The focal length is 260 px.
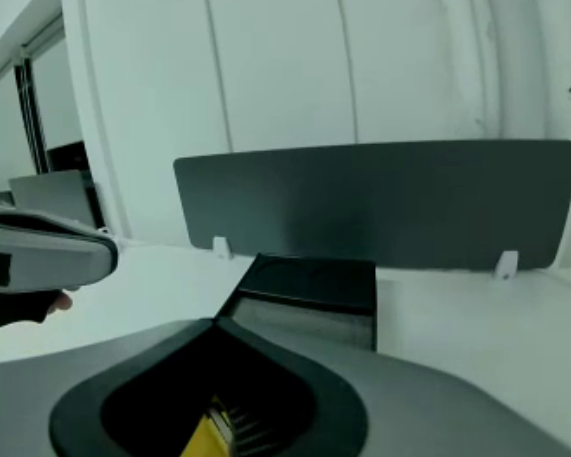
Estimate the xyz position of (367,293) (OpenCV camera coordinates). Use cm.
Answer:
(11.5, 9.0, 37.2)

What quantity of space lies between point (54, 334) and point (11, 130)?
1.685 meters

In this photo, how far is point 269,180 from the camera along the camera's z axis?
0.504 meters

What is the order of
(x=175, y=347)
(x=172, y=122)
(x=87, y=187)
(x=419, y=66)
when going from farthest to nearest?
(x=87, y=187) > (x=172, y=122) > (x=419, y=66) > (x=175, y=347)

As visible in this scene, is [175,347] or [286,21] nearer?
[175,347]

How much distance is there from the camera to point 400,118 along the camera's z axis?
20.18 inches

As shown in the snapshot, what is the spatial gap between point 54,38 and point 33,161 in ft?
2.451

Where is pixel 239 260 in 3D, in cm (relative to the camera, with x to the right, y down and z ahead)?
(-10.5, 7.6, 60.9)

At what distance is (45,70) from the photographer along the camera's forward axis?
0.822 metres

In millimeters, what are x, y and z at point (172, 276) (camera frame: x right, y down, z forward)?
(-251, 114, 554)

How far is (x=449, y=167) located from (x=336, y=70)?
0.289 m

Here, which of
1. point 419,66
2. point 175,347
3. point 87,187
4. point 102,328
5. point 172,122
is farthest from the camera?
point 87,187

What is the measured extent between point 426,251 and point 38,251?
555 millimetres

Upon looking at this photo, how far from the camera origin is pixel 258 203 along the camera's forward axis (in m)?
0.533

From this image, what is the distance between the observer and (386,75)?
0.481 metres

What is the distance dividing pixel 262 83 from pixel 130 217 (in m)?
0.631

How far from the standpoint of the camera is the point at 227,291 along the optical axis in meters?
0.505

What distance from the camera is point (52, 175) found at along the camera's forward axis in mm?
716

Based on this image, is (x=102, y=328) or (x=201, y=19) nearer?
(x=102, y=328)

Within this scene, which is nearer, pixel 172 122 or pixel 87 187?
pixel 172 122

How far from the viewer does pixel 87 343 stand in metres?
0.357

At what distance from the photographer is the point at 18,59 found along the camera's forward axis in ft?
2.586

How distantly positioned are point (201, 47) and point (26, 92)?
133.4cm
